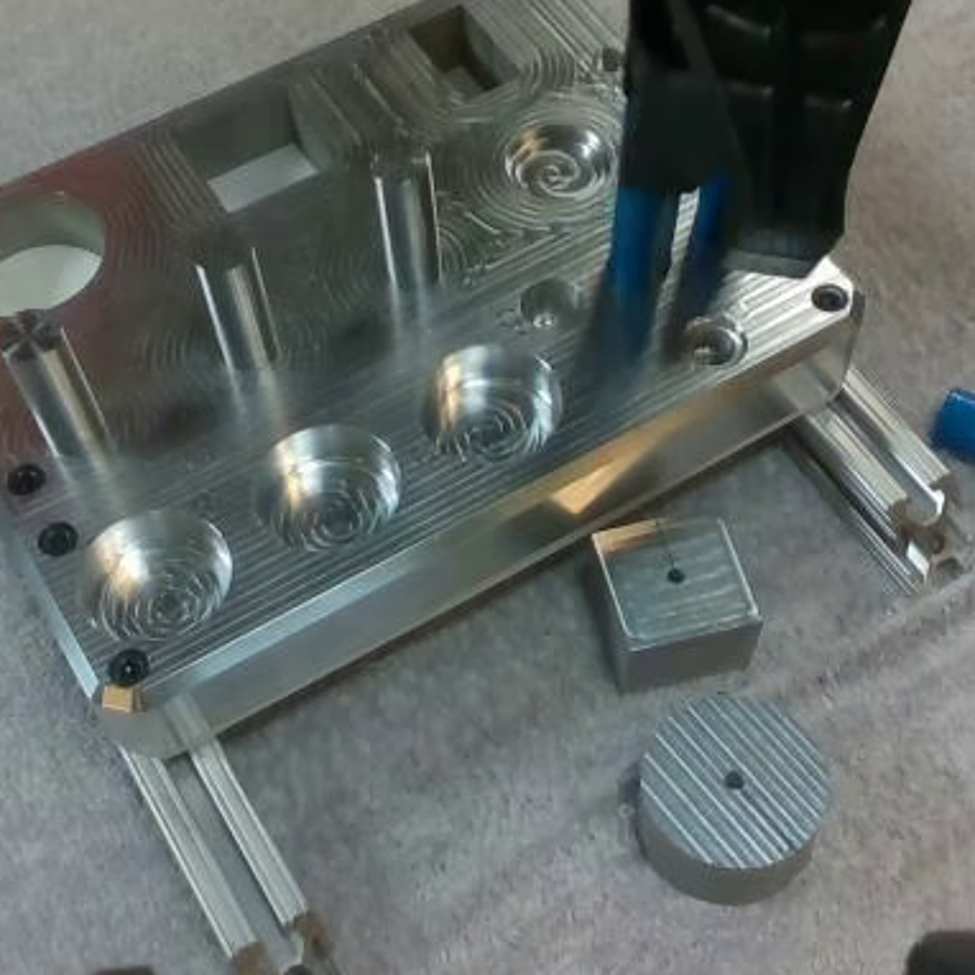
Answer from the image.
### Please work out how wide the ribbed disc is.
approx. 49 mm

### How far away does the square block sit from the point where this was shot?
approx. 435 mm

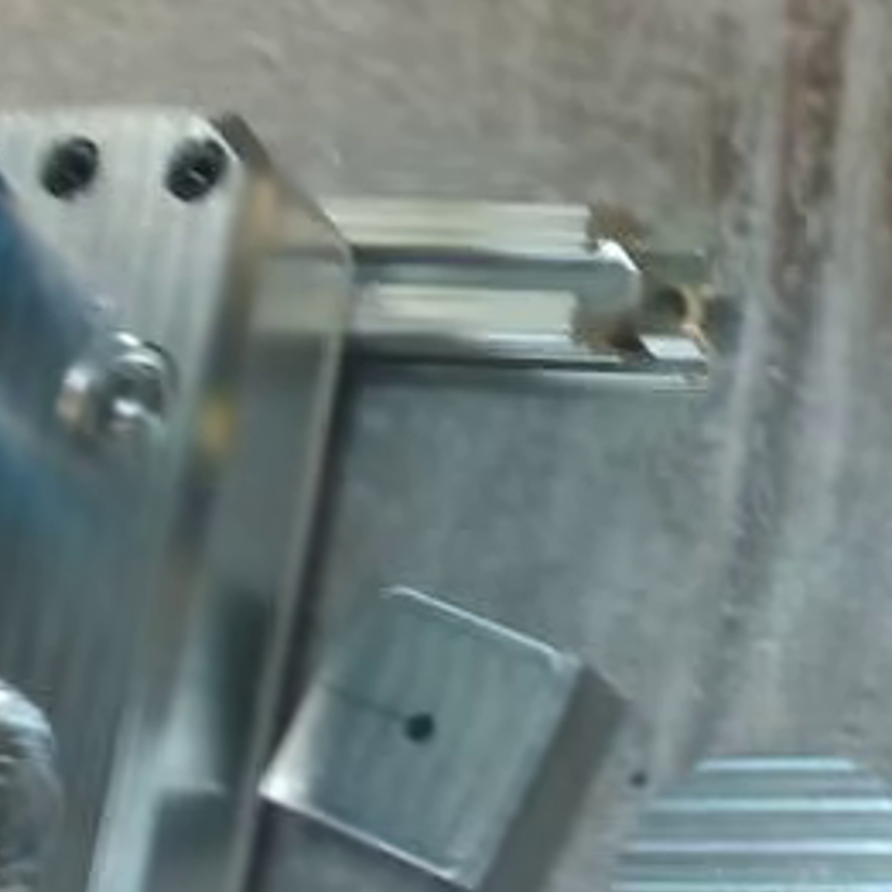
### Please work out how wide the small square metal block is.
approx. 46 mm

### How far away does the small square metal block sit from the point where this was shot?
approx. 318 mm

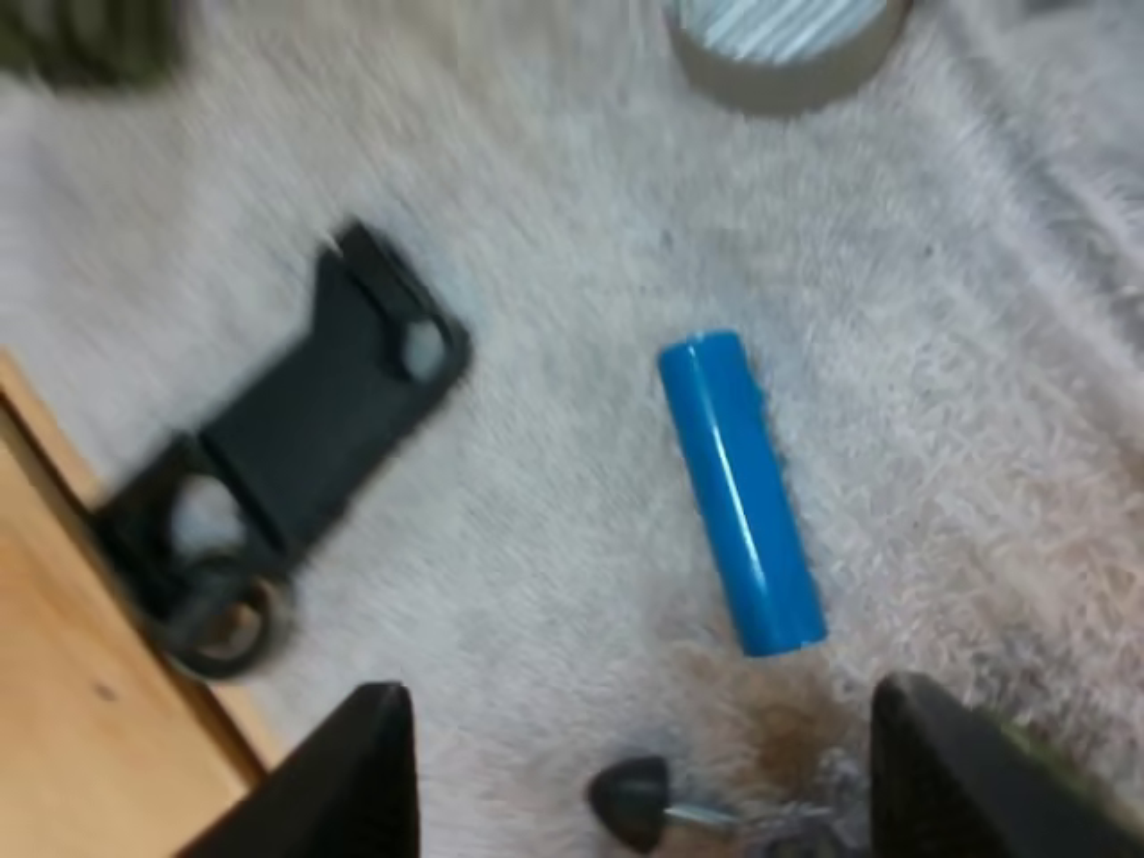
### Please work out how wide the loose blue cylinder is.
approx. 17 mm

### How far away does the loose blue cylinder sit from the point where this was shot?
approx. 214 mm

